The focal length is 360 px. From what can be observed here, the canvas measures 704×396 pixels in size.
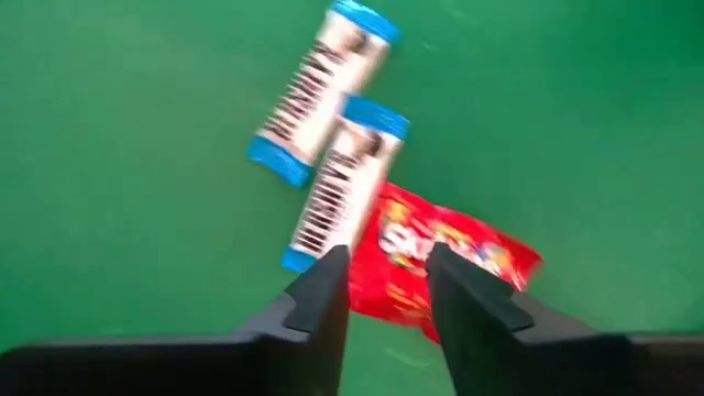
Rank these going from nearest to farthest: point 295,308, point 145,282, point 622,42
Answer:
point 295,308 → point 622,42 → point 145,282

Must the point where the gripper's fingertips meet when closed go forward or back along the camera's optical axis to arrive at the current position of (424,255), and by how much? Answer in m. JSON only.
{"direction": "forward", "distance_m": 0.065}

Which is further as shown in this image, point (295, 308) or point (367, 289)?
point (367, 289)

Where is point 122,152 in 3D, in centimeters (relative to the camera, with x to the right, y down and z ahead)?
(-12.9, -2.5, 19.2)

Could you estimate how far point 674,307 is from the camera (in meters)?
0.181

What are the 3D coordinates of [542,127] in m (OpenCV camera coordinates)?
(0.093, -0.036, 0.180)

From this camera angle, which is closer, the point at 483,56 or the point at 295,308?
the point at 295,308

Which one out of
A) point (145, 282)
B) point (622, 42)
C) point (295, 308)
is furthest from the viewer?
point (145, 282)

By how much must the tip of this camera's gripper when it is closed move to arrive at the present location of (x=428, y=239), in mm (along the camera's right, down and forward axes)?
(23, 2, 66)

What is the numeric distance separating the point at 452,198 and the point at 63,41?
225 mm

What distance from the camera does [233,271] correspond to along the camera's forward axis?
193mm

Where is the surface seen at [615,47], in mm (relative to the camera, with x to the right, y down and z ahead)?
(127, -74, 176)

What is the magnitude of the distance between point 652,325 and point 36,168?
13.41 inches

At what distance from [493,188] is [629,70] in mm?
88

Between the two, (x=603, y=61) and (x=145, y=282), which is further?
(x=145, y=282)

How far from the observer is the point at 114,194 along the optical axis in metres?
0.194

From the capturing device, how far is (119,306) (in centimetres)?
19.9

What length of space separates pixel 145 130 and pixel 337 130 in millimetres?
104

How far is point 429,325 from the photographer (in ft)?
0.606

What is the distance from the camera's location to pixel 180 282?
19.6 cm

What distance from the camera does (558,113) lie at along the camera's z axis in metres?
0.179

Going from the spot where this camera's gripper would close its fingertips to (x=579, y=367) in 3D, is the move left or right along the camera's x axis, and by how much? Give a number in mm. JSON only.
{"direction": "right", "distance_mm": 16}

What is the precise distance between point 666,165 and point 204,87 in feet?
0.788

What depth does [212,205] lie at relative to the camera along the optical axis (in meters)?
0.191

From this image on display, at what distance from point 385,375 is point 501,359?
148mm

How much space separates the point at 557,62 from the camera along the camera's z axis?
17.8 centimetres

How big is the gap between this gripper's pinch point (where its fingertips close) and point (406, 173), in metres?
0.083
